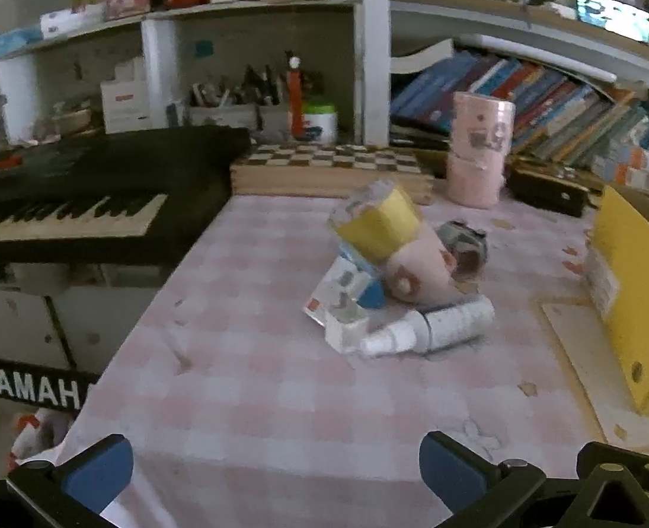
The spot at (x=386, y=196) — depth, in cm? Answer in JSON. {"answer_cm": 37.8}
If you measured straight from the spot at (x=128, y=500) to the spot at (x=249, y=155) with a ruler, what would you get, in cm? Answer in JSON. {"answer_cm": 52.8}
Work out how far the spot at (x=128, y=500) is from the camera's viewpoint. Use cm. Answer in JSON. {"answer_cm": 28.7}
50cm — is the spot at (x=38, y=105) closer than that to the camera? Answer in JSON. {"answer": false}
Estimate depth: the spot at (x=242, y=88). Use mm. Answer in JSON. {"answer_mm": 885}
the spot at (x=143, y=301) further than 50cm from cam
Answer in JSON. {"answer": true}
